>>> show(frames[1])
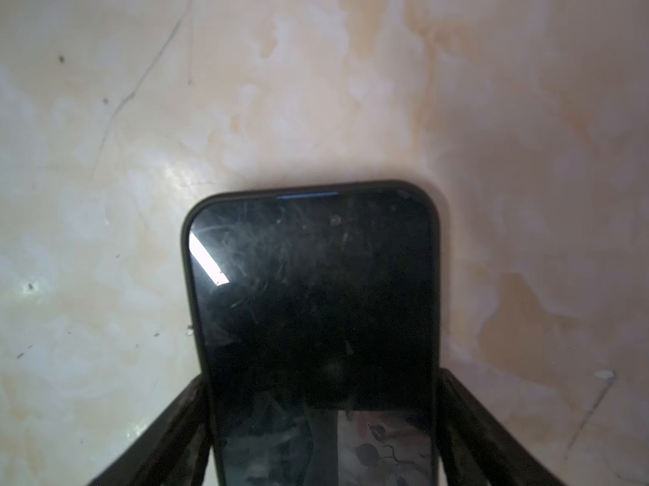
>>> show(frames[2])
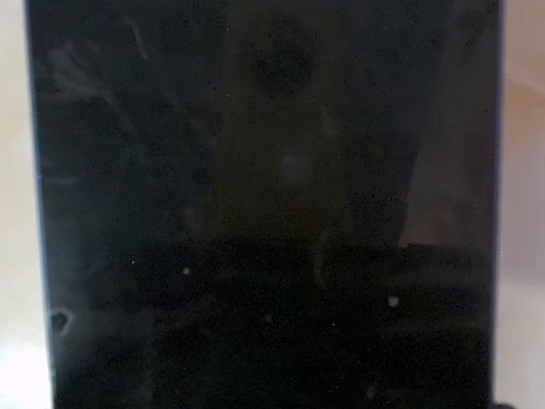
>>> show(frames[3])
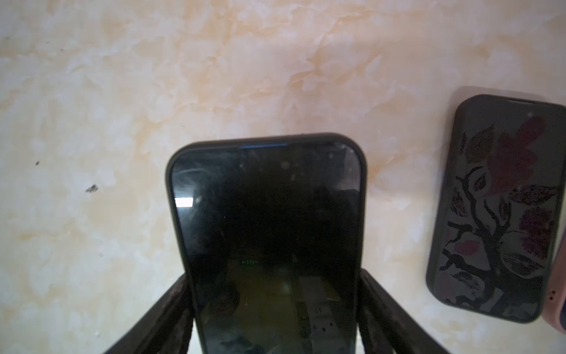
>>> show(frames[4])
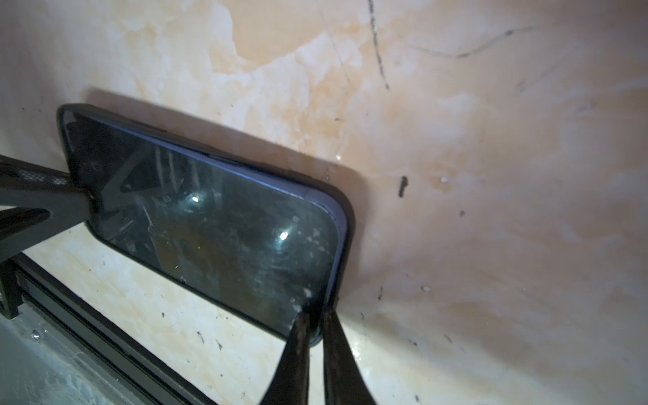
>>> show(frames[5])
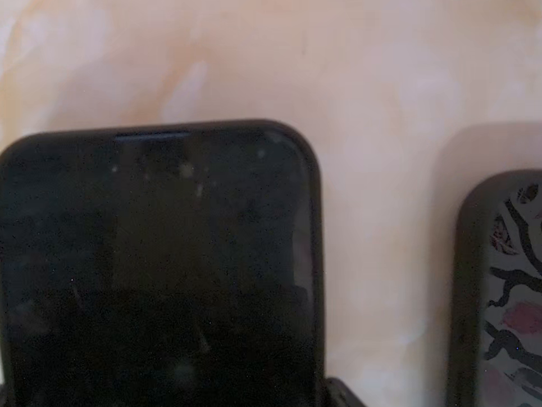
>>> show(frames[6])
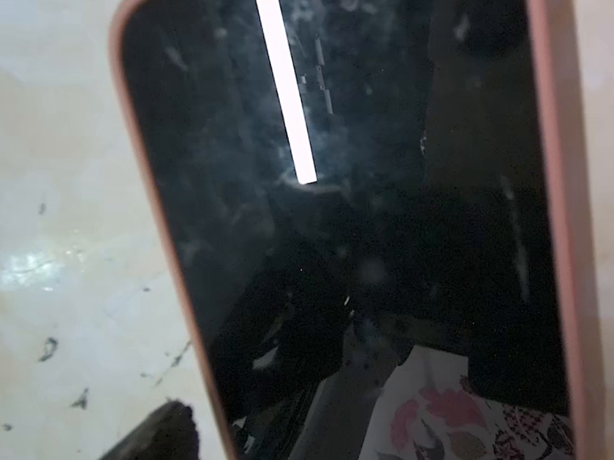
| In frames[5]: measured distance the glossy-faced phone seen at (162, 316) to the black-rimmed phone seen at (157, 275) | 9 millimeters |
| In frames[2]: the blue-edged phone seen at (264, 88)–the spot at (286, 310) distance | 32 millimeters |
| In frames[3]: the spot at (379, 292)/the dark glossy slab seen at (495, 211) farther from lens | the dark glossy slab seen at (495, 211) |
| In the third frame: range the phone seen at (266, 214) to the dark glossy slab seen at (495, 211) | 182 millimeters |
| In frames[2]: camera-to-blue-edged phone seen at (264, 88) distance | 80 millimeters |
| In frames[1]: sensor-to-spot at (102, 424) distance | 108 millimeters |
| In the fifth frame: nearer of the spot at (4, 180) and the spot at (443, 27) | the spot at (4, 180) |
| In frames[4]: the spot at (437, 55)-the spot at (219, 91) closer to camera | the spot at (437, 55) |
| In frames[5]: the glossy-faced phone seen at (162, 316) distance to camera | 83 millimeters |
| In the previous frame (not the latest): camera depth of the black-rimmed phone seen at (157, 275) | 82 millimeters |
